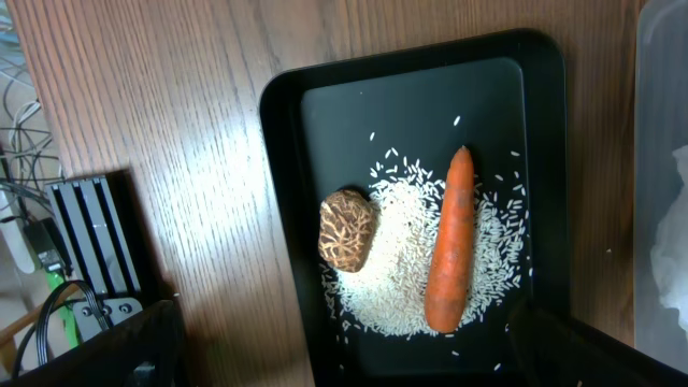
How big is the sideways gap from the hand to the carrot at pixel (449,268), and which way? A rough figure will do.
Right by 7 cm
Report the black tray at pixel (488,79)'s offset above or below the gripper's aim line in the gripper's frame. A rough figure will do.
Up by 4 cm
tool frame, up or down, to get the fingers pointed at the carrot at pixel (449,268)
Down
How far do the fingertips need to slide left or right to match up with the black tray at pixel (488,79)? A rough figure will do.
Right by 10 cm
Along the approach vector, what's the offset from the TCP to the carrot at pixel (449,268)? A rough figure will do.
13 cm
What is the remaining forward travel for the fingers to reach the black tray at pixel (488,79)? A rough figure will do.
18 cm
